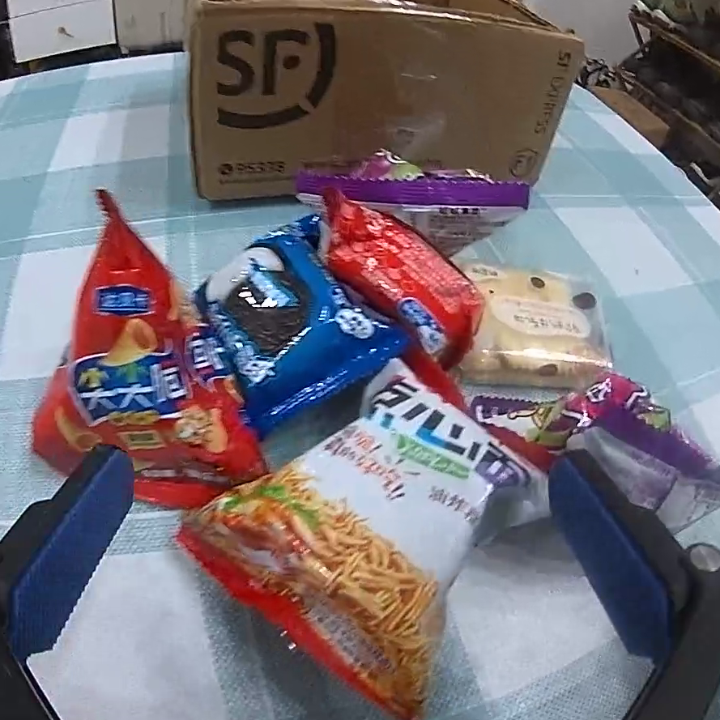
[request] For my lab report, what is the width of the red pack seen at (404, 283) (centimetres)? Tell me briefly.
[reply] 3.6 cm, roughly.
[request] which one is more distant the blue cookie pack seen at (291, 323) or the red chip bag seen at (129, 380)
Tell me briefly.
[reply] The blue cookie pack is farther.
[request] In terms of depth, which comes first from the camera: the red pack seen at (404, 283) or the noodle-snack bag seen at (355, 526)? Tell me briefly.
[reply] Going with the noodle-snack bag.
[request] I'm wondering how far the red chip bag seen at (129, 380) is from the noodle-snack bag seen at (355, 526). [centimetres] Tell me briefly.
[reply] Straight line: 8.4 cm.
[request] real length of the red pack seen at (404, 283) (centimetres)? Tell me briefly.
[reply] Roughly 8.0 cm at its longest.
